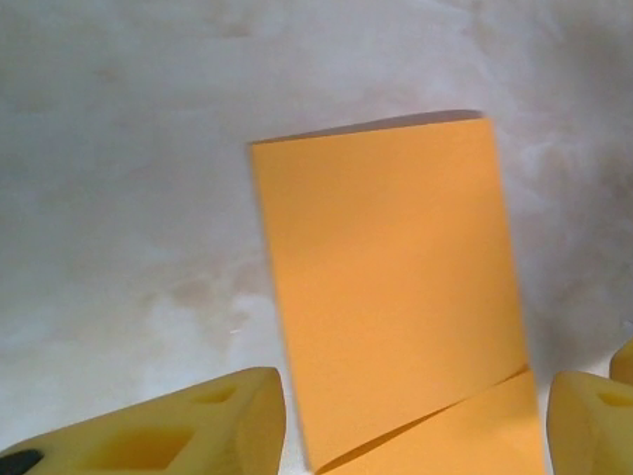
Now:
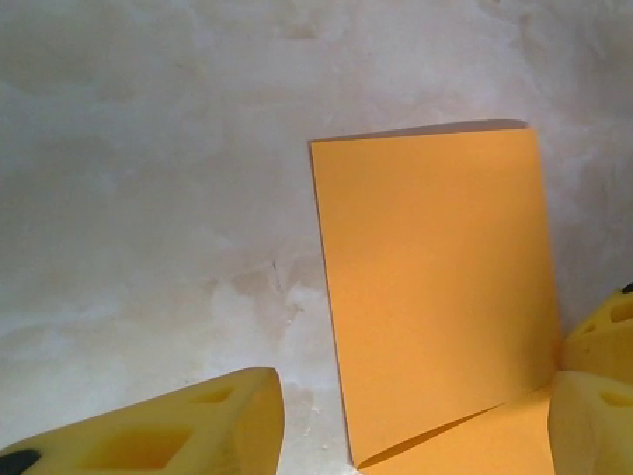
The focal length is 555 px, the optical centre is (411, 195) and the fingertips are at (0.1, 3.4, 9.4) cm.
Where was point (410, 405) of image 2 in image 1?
[369, 407]
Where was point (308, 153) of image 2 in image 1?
[246, 156]
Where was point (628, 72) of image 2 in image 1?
[587, 54]
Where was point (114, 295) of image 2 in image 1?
[43, 316]
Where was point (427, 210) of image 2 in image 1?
[378, 207]
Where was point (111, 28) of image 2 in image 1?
[22, 36]
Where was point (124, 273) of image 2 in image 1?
[52, 292]
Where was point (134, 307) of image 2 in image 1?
[65, 326]
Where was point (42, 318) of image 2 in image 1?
out of view
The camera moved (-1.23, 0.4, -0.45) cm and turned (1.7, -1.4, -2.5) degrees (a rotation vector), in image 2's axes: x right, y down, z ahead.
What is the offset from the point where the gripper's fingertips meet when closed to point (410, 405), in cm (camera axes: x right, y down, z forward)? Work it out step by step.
Same point in image 1: (369, 407)
Lens distortion: small
Corrected for the turn = (369, 407) rotated by (-1.7, 1.4, 2.5) degrees = (373, 424)
Shift in x = 373 - 410 = -37 px
Pixels from centre = 373 - 411 = -38 px
Depth = (focal length * move right - pixels from centre * move ahead) / shift = (555 * (-1.23) - (-38) * (-0.45)) / (-37) = (-682.65 - 17.1) / (-37) = -699.75 / (-37) = 18.9 cm
Right of the camera = (x - centre x) * depth / focal length = (410 - 411) * 18.9 / 555 = 0.0 cm
Down from the camera = (y - centre y) * depth / focal length = (405 - 195) * 18.9 / 555 = 7.2 cm
Offset = (right, down, depth) - fingertips = (0.0, 7.2, 18.9) - (0.1, 3.4, 9.4) = (-0.1, 3.8, 9.5) cm
Between the fingers? no
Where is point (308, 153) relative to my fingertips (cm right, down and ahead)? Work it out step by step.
Same point in image 1: (246, 156)
Lens distortion: small
Corrected for the turn = (246, 156) rotated by (-1.7, 1.4, 2.5) degrees = (262, 166)
Shift in x = 262 - 308 = -46 px
Pixels from centre = 262 - 411 = -149 px
Depth = (focal length * move right - pixels from centre * move ahead) / shift = (555 * (-1.23) - (-149) * (-0.45)) / (-46) = (-682.65 - 67.05) / (-46) = -749.7 / (-46) = 16.3 cm
Right of the camera = (x - centre x) * depth / focal length = (308 - 411) * 16.3 / 555 = -3.0 cm
Down from the camera = (y - centre y) * depth / focal length = (153 - 195) * 16.3 / 555 = -1.2 cm
Offset = (right, down, depth) - fingertips = (-3.0, -1.2, 16.3) - (0.1, 3.4, 9.4) = (-3.1, -4.6, 6.9) cm
Between the fingers? no
